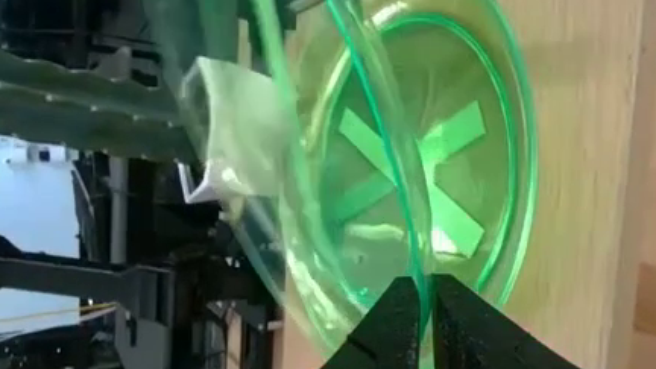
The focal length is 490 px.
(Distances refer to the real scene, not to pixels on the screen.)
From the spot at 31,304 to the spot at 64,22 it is 67.2 inches.
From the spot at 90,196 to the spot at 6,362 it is 110.9 inches.
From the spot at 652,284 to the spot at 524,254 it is 6.2 inches.
